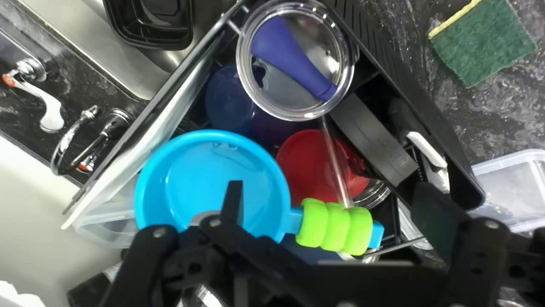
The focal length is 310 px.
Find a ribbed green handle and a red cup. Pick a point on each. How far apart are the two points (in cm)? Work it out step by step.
Ribbed green handle: at (334, 228), depth ≈ 23.6 cm
Red cup: at (311, 166), depth ≈ 30.2 cm
Offset in the image plane ≈ 4.5 cm
Depth offset = 30.2 − 23.6 = 6.6 cm
Distance = √(offset in the image plane² + depth offset²) = √(4.5² + 6.6²) = 8.0 cm
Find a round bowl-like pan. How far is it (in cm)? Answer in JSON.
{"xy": [191, 170], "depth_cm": 27.1}
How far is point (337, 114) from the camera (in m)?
0.226
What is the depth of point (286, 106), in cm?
23.0
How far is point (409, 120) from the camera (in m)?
0.214
